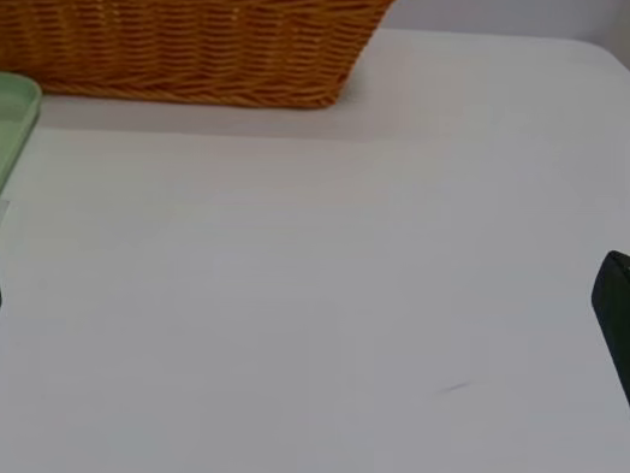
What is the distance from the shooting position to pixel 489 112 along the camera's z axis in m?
0.518

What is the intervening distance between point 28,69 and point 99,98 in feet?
0.148

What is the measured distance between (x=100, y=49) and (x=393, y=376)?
0.896ft

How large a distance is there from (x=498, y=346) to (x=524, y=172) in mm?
162

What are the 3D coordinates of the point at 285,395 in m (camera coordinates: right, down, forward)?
(-0.011, 0.057, 0.279)

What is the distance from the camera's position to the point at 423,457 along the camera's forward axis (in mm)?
261

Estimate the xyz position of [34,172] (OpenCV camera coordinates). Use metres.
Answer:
(-0.145, -0.033, 0.394)

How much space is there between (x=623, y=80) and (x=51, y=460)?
0.497 meters

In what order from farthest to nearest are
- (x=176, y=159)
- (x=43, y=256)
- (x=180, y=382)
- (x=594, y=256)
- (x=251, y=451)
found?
(x=176, y=159)
(x=594, y=256)
(x=43, y=256)
(x=180, y=382)
(x=251, y=451)

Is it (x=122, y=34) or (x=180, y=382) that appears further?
(x=122, y=34)

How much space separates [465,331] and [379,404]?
0.061 meters

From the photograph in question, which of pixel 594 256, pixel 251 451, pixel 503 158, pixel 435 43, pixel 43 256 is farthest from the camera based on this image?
pixel 435 43

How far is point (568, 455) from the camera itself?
271 millimetres

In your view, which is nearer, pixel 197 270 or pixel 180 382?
pixel 180 382

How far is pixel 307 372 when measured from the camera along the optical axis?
0.953ft

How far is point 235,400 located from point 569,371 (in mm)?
131

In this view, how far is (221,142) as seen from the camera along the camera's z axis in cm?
44.4

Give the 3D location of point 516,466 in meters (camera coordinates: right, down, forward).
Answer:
(0.067, 0.077, 0.263)

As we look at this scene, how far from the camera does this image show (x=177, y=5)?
427 mm

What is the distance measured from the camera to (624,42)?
2.209ft

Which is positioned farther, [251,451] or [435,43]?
[435,43]

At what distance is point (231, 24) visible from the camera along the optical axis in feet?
1.443

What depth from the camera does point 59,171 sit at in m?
0.398
